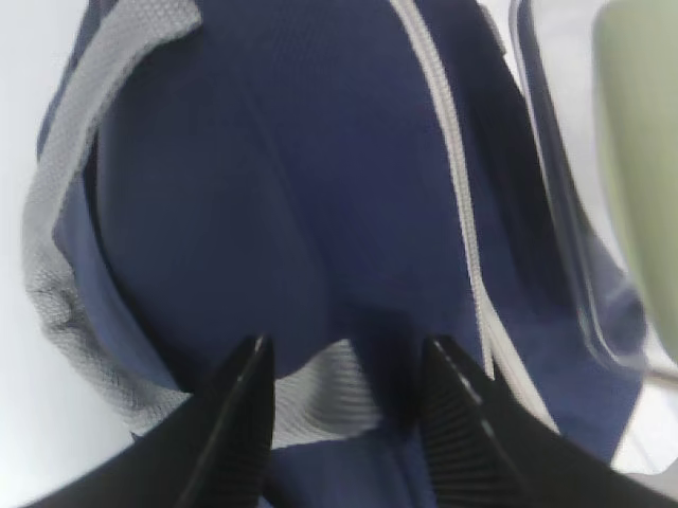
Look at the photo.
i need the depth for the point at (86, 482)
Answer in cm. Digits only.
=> 6.5
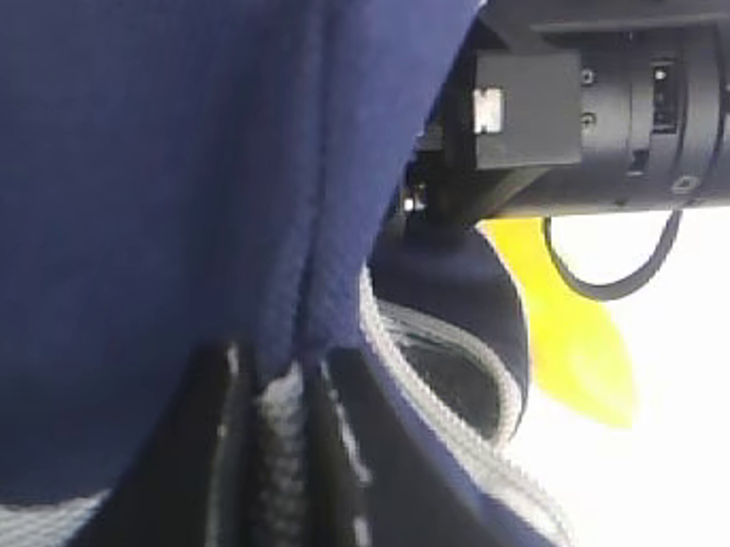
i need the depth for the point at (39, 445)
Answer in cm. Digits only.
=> 12.9
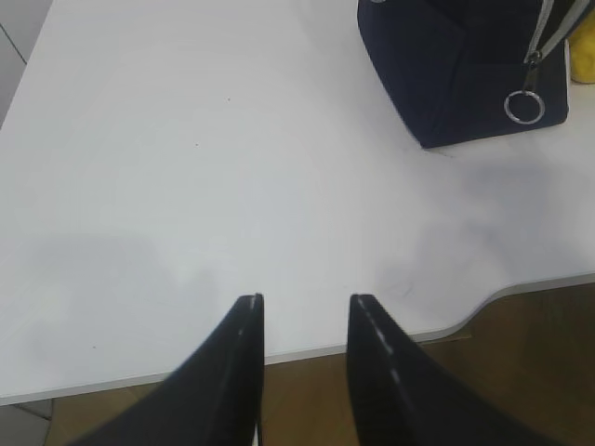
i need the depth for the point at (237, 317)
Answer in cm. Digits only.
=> 10.1
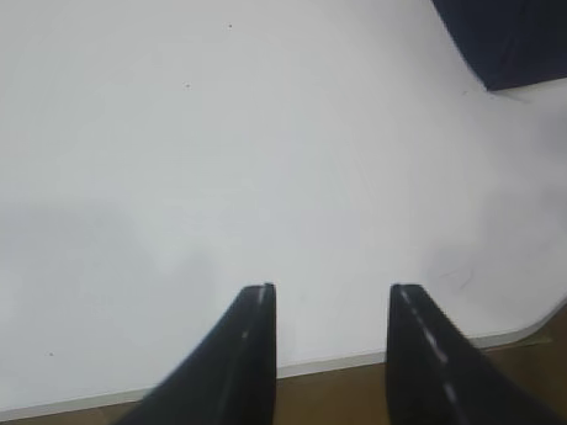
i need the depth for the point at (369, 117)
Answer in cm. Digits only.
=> 40.6
